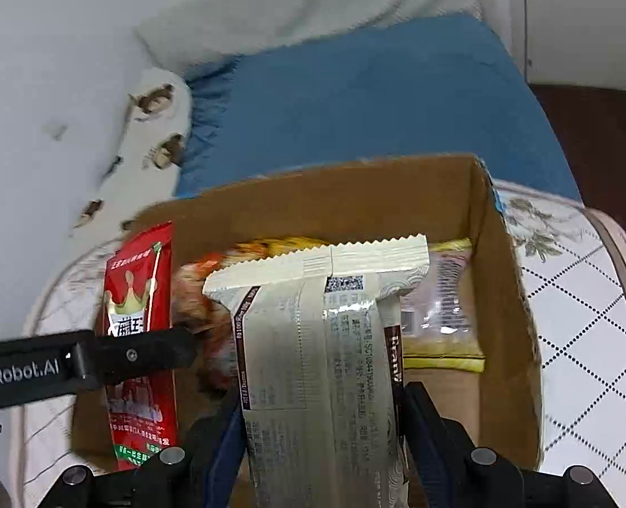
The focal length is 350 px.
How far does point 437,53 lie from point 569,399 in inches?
51.87

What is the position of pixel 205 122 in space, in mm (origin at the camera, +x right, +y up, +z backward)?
(-455, 565, -1350)

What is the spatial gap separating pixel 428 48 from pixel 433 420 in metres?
1.452

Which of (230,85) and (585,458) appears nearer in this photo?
(585,458)

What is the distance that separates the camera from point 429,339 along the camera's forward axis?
262 mm

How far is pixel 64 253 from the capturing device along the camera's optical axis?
1.081m

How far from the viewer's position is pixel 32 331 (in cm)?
45.3

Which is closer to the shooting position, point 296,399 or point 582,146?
point 296,399

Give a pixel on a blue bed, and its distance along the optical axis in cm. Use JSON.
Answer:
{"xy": [363, 92], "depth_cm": 112.7}

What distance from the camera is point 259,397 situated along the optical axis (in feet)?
0.318

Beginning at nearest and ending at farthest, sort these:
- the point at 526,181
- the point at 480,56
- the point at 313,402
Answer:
the point at 313,402
the point at 526,181
the point at 480,56

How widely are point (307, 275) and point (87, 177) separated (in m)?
1.443

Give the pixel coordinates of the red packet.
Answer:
(140, 311)

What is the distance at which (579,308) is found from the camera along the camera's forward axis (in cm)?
26.5

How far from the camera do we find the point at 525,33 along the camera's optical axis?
1.244 metres

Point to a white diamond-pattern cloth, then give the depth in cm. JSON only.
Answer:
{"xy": [604, 311], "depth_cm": 25.6}

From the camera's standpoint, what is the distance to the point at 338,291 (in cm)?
10.2

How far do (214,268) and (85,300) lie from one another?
10.68 inches

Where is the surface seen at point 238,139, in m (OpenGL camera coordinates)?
(-0.276, 0.431, -1.221)

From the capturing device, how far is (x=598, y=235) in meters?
0.326
